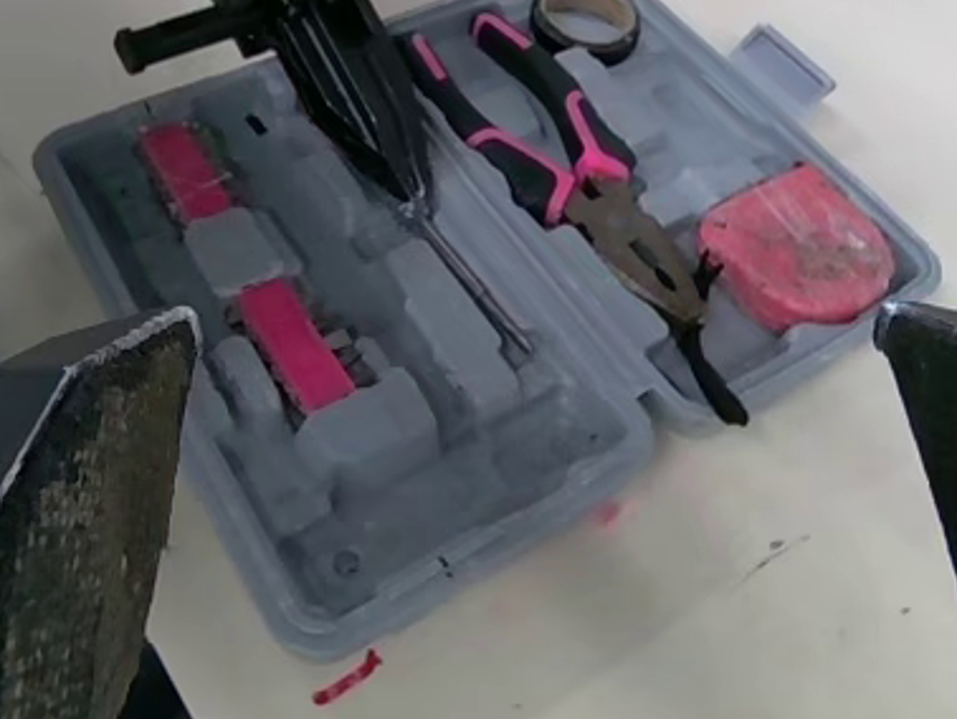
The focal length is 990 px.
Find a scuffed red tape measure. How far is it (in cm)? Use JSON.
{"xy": [806, 259], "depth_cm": 32.2}
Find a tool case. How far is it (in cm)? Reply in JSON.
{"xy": [360, 507], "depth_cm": 26.0}
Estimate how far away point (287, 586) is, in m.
0.241
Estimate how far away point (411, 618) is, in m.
0.240
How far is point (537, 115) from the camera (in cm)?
35.8
